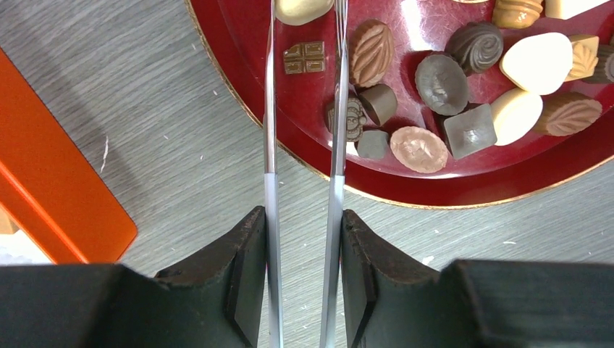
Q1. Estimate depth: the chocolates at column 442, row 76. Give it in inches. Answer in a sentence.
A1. Relative to the camera, the chocolates at column 442, row 76 sits at a depth of 6.6 in.

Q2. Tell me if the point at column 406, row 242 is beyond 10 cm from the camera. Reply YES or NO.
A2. YES

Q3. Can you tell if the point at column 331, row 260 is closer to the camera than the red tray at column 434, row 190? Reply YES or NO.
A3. YES

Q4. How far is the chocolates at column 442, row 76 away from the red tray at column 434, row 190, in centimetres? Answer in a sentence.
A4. The actual distance between the chocolates at column 442, row 76 and the red tray at column 434, row 190 is close to 7.2 cm.

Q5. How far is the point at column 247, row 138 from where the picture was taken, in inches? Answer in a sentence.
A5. From the viewpoint of this photo, the point at column 247, row 138 is 7.8 in away.

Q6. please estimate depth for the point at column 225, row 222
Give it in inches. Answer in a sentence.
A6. The depth of the point at column 225, row 222 is 8.8 in.

